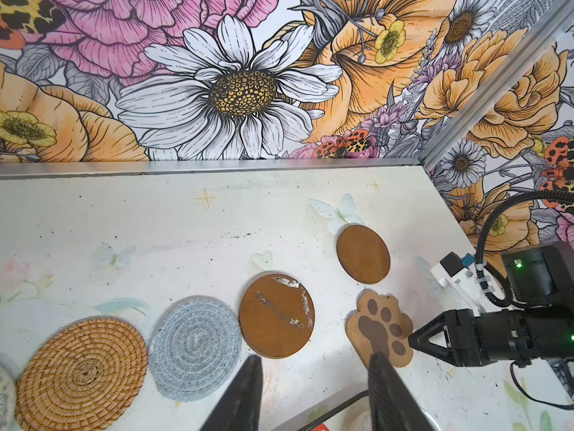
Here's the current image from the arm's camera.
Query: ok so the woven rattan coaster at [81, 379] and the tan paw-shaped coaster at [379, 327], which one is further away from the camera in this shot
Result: the tan paw-shaped coaster
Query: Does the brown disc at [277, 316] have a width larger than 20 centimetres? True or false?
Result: false
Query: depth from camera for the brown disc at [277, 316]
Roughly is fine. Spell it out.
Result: thirty-eight centimetres
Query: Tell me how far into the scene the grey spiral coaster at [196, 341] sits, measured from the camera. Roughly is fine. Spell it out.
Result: thirty-four centimetres
